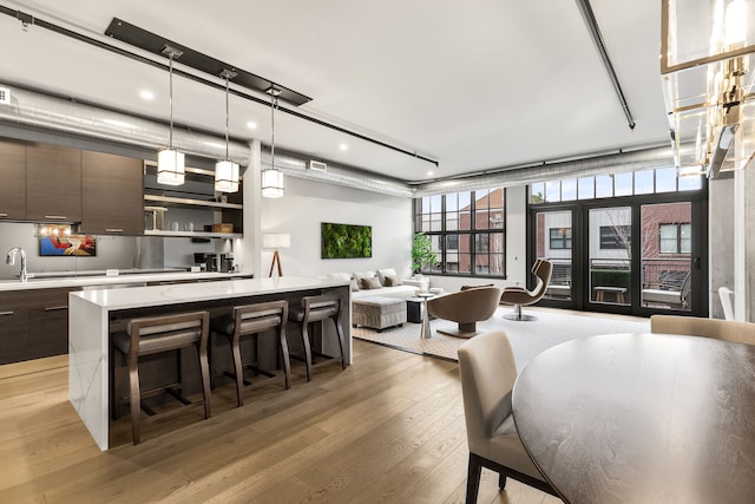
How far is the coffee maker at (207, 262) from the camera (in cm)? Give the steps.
Edges: (194, 261), (217, 261)
Real size ~ 35.4 cm
Size in pixels = 217 - 194 = 23 px
Focal length ~ 370 px
Distance from the camera = focal length * real size / size in pixels = 370 * 35.4 / 23 = 569.5 cm
